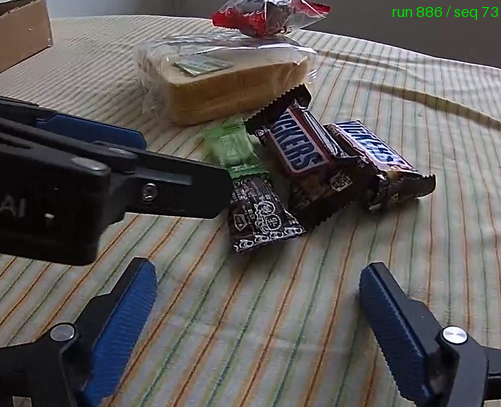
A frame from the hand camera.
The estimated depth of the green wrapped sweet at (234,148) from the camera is 17.6 cm.
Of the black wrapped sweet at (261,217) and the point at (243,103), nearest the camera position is the black wrapped sweet at (261,217).
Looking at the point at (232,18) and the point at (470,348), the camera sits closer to the point at (470,348).
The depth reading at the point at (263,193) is 14.7 cm.
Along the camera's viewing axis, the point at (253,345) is 10.8 cm out.
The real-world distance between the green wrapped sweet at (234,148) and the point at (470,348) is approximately 14.3 cm.
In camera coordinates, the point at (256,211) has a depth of 14.0 cm.
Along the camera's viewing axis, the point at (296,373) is 10.1 cm out.
